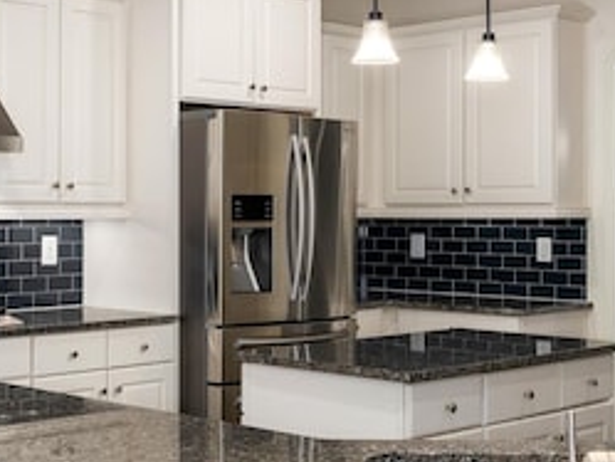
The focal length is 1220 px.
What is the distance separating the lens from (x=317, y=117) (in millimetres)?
5757

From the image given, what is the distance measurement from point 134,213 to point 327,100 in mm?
1444

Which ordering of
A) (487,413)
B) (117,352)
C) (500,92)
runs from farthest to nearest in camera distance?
(500,92) > (117,352) > (487,413)

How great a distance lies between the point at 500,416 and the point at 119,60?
231 cm

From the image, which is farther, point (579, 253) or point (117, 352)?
point (579, 253)

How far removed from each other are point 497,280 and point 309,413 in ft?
9.68

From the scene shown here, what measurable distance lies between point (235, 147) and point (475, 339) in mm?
1359

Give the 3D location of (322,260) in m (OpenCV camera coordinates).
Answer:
(0.06, 0.13, 5.37)

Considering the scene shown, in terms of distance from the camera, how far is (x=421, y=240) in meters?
6.69

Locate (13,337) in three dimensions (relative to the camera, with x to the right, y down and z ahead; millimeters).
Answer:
(-1061, 386, 4337)

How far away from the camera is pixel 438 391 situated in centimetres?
356

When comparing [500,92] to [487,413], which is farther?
[500,92]

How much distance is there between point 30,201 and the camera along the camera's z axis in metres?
4.84

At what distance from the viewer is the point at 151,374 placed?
492cm

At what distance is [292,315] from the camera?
522 centimetres

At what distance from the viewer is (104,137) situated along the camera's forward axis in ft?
16.8

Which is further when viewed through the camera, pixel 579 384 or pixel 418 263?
pixel 418 263

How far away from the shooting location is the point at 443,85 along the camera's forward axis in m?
6.24

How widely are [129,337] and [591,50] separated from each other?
2744mm

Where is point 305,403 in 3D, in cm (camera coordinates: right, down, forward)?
(-1, 51, 365)

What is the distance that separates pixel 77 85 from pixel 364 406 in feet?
7.07

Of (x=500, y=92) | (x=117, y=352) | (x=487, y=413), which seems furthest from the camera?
(x=500, y=92)

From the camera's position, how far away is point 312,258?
532cm
